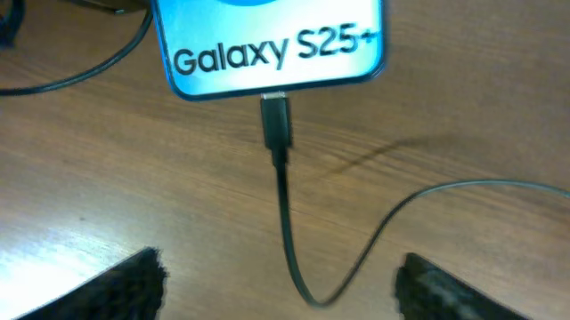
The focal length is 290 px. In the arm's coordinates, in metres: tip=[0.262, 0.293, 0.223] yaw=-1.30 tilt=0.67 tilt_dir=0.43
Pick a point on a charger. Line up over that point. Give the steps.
Charger: pixel (276, 124)
Where the gripper would land: (309, 239)
Gap right in the picture ≈ -0.003 m
Gap up in the picture ≈ 0.049 m
Picture right, in the arm's axes = (cos(yaw), sin(yaw)) = (cos(-1.30), sin(-1.30)) = (0.267, -0.964)
Picture up, in the arm's axes = (-sin(yaw), cos(yaw)) = (0.964, 0.267)
Move = gap right × picture right + gap up × picture up = -0.003 × (0.267, -0.964) + 0.049 × (0.964, 0.267) = (0.046, 0.016) m
New position = tip + move = (0.262, 0.293) + (0.046, 0.016) = (0.308, 0.309) m
Distance to move = √(0.046² + 0.016²) = 0.049 m
Lined up before the move (within 0.02 m)? 0.049 ≥ 0.02, so no
